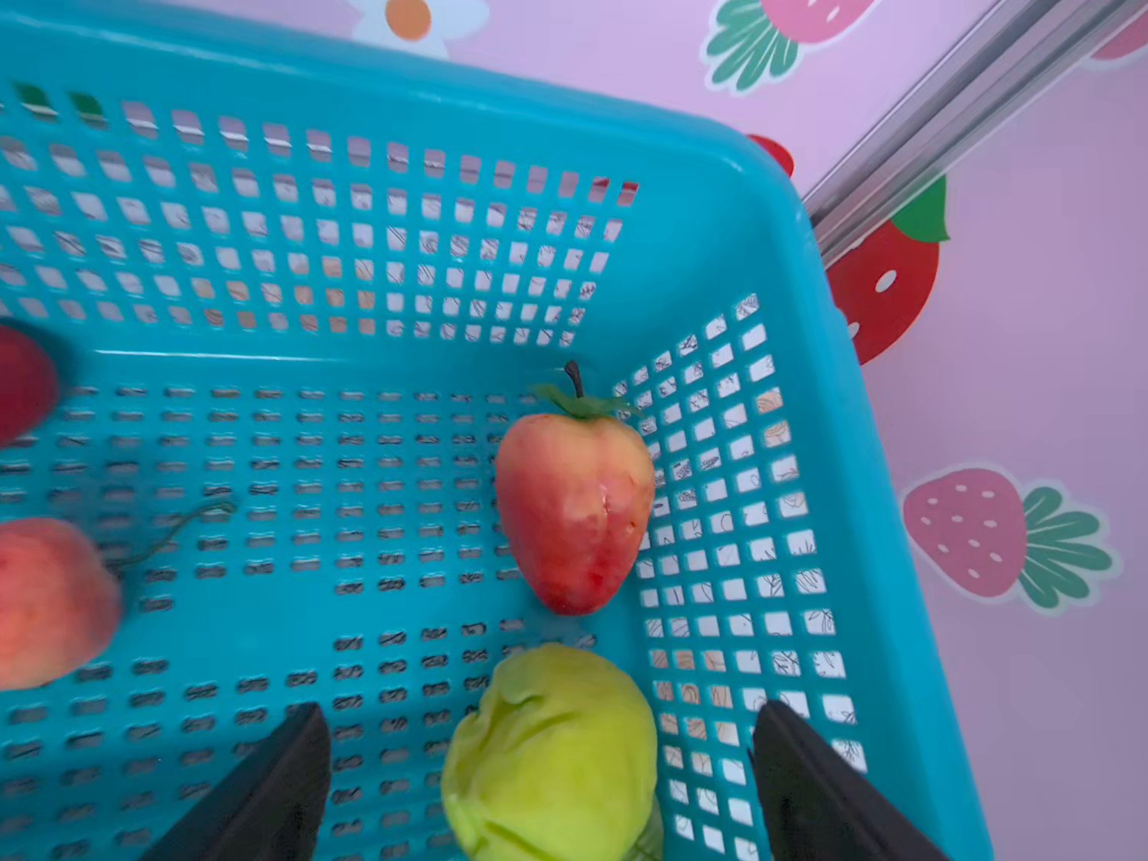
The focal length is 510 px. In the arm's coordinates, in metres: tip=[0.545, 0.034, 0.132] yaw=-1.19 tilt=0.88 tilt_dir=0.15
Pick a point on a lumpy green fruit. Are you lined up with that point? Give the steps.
Lumpy green fruit: at (551, 773)
Going straight down, the gripper lands at: (458, 698)
Error right in the image: about 0.021 m
Error up in the image: about -0.016 m
Image right, in the arm's axes = (cos(yaw), sin(yaw)) = (cos(-1.19), sin(-1.19)) = (0.372, -0.928)
Image up, in the arm's axes = (-sin(yaw), cos(yaw)) = (0.928, 0.372)
Move = error right * image right + error up * image up = 0.021 * (0.372, -0.928) + (-0.016) * (0.928, 0.372) = (-0.007, -0.025) m
Goal = tip + move = (0.545, 0.034) + (-0.007, -0.025) = (0.538, 0.009) m
Distance to move = sqrt((-0.007)^2 + (-0.025)^2) = 0.026 m
Lined up (within 0.02 m)? 0.026 >= 0.02, so no
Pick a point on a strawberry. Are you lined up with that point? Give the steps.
Strawberry: at (571, 513)
Going straight down, the gripper lands at: (458, 698)
Error right in the image: about 0.030 m
Error up in the image: about 0.057 m
Image right, in the arm's axes = (cos(yaw), sin(yaw)) = (cos(-1.19), sin(-1.19)) = (0.372, -0.928)
Image up, in the arm's axes = (-sin(yaw), cos(yaw)) = (0.928, 0.372)
Move = error right * image right + error up * image up = 0.030 * (0.372, -0.928) + 0.057 * (0.928, 0.372) = (0.064, -0.007) m
Goal = tip + move = (0.545, 0.034) + (0.064, -0.007) = (0.609, 0.027) m
Distance to move = sqrt(0.064^2 + (-0.007)^2) = 0.064 m
Lined up (within 0.02 m)? 0.064 >= 0.02, so no
